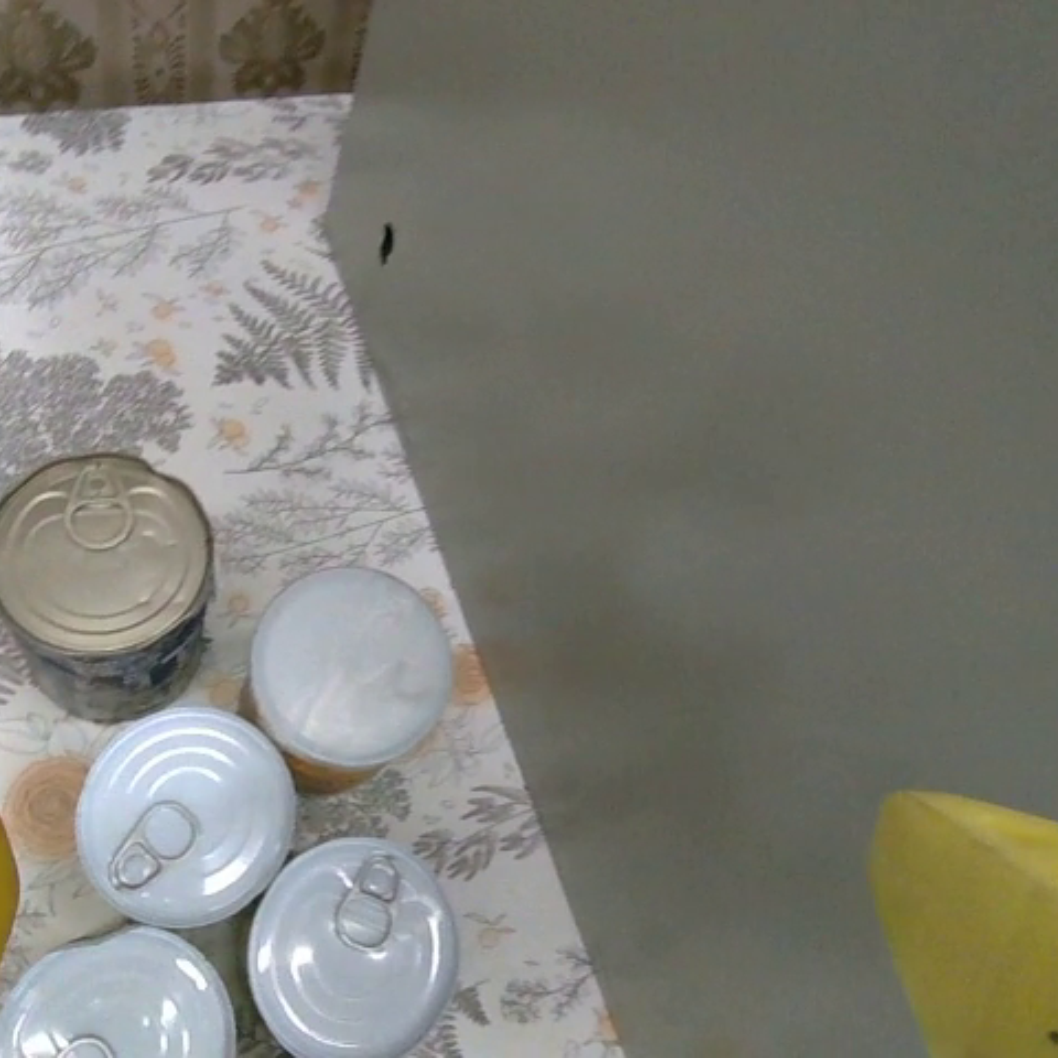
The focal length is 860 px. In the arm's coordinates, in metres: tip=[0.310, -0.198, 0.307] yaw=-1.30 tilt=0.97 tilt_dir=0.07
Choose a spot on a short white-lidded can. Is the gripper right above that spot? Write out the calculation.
Short white-lidded can: pixel (188, 803)
Where the gripper would land: (254, 939)
Offset right in the picture: about -0.027 m
Offset up in the picture: about 0.044 m
Picture right, in the arm's axes = (cos(yaw), sin(yaw)) = (cos(-1.30), sin(-1.30)) = (0.267, -0.964)
Picture up, in the arm's axes = (-sin(yaw), cos(yaw)) = (0.964, 0.267)
Move = offset right * picture right + offset up * picture up = -0.027 * (0.267, -0.964) + 0.044 * (0.964, 0.267) = (0.035, 0.038) m
Target = tip + move = (0.310, -0.198) + (0.035, 0.038) = (0.345, -0.160) m
Distance to move = sqrt(0.035^2 + 0.038^2) = 0.052 m
Lined up (within 0.02 m)? 0.052 >= 0.02, so no
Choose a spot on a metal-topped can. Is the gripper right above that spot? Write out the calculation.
Metal-topped can: pixel (100, 552)
Where the gripper would land: (254, 939)
Offset right in the picture: about -0.066 m
Offset up in the picture: about 0.115 m
Picture right, in the arm's axes = (cos(yaw), sin(yaw)) = (cos(-1.30), sin(-1.30)) = (0.267, -0.964)
Picture up, in the arm's axes = (-sin(yaw), cos(yaw)) = (0.964, 0.267)
Move = offset right * picture right + offset up * picture up = -0.066 * (0.267, -0.964) + 0.115 * (0.964, 0.267) = (0.093, 0.094) m
Target = tip + move = (0.310, -0.198) + (0.093, 0.094) = (0.403, -0.104) m
Distance to move = sqrt(0.093^2 + 0.094^2) = 0.132 m
Lined up (within 0.02 m)? 0.132 >= 0.02, so no
